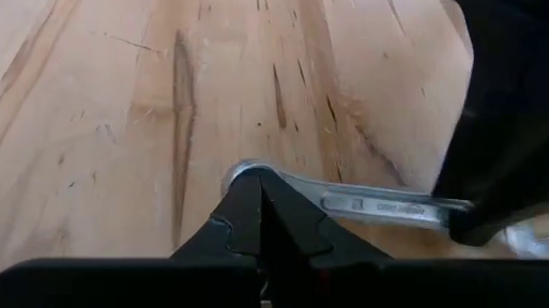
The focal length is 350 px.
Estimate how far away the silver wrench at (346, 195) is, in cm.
12.0
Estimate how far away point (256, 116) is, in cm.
13.6
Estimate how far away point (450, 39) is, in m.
0.197
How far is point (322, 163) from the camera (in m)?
0.131
